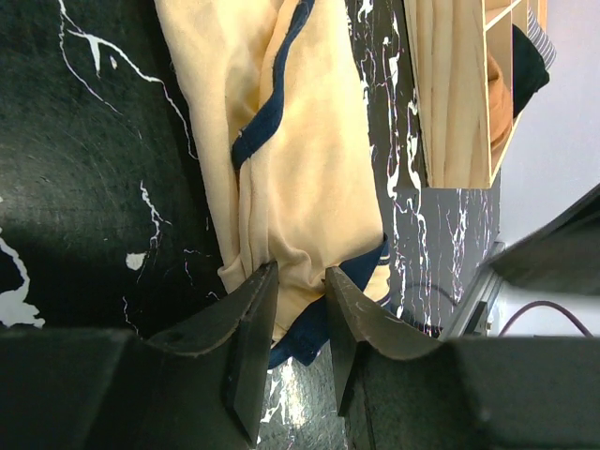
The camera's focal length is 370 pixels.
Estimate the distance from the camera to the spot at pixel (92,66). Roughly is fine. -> ~10 cm
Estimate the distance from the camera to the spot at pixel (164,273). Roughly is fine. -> ~12 cm
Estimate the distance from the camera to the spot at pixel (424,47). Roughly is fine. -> ~26 cm
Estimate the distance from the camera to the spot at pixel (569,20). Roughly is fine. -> ~54 cm
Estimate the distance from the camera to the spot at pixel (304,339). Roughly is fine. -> ~15 cm
